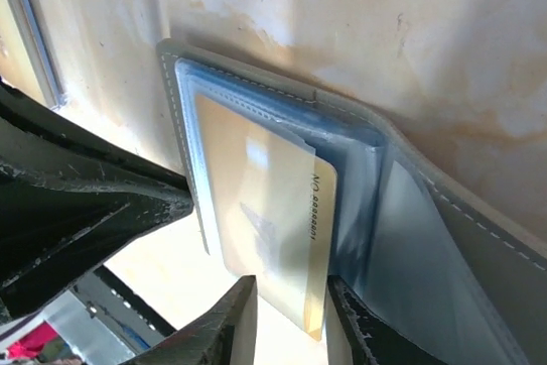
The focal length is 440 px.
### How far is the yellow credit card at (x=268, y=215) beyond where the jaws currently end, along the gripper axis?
Roughly 0.010m.

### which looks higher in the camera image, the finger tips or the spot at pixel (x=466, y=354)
The finger tips.

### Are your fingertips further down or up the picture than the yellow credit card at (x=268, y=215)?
Down.

